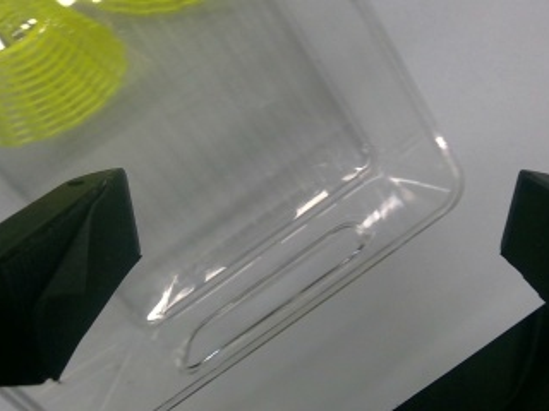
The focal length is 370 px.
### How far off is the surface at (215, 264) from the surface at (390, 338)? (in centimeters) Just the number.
11.4

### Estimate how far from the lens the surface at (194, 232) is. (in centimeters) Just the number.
19.3

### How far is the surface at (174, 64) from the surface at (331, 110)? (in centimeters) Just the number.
7.7

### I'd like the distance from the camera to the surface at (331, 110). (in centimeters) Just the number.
18.5

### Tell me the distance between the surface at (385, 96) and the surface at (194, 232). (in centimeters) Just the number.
11.9

